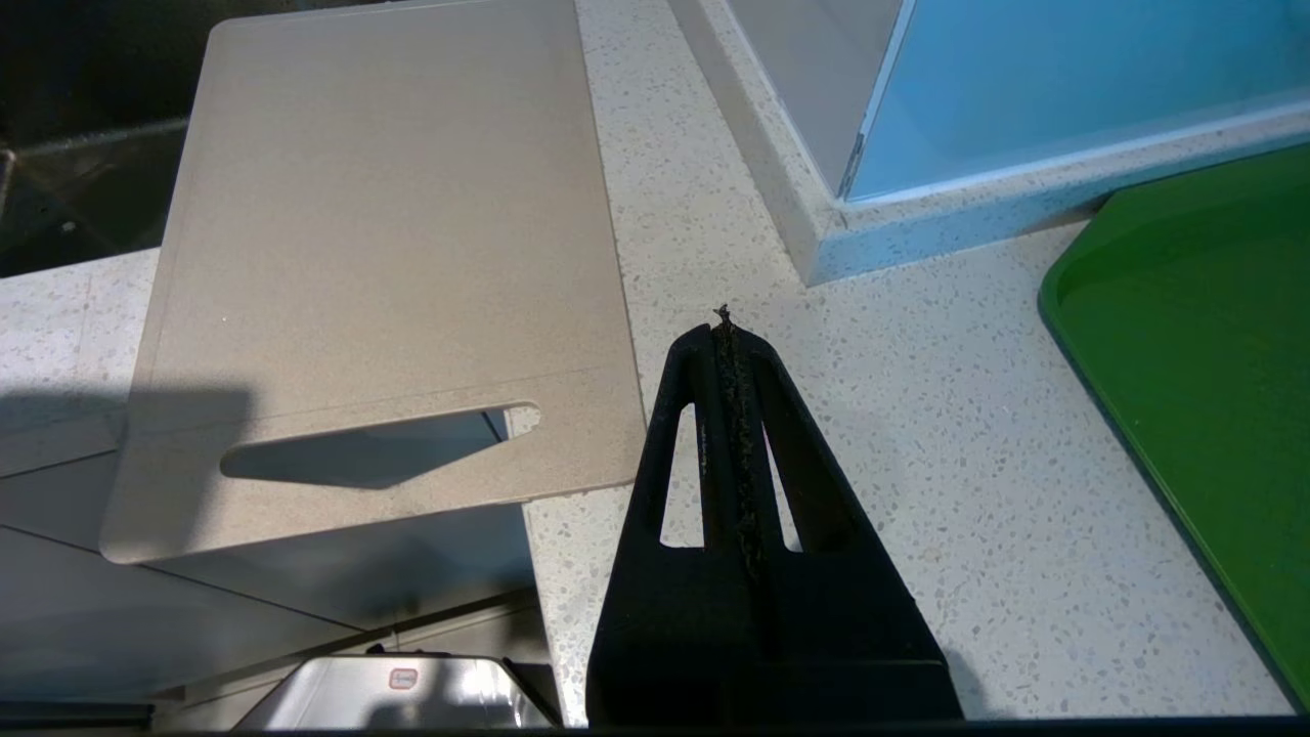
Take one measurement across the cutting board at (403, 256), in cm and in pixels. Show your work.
True size ~ 24.5 cm
Edges: (150, 297), (609, 223)
Apparent size = sqrt((609 - 150)**2 + (297 - 223)**2) = 465 px
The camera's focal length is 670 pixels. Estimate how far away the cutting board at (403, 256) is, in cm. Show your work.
Distance = focal length * true size / apparent size = 670 * 24.5 / 465 = 35.3 cm
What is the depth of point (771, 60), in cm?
36.1
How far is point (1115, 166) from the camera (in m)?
0.36
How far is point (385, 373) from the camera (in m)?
0.32
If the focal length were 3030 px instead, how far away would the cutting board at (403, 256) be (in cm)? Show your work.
Distance = focal length * true size / apparent size = 3030 * 24.5 / 465 = 159.6 cm
